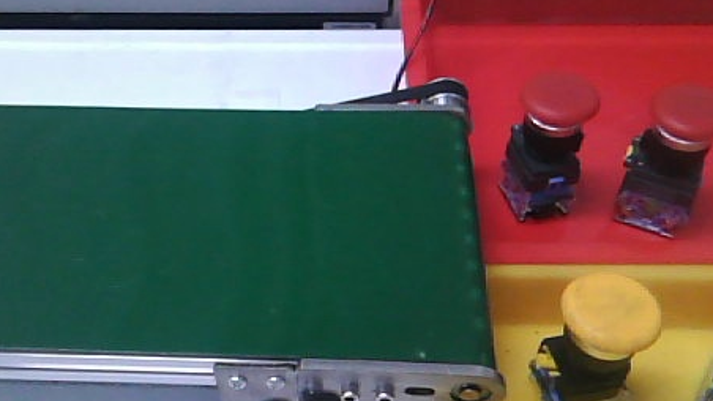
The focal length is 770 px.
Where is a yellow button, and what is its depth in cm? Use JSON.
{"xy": [611, 314], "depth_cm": 30.6}
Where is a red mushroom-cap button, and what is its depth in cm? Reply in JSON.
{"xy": [559, 98], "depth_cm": 38.8}
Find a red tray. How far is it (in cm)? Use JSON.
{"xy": [639, 30], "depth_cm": 54.1}
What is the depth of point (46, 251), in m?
0.349
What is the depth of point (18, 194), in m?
0.372
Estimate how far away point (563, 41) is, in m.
0.538
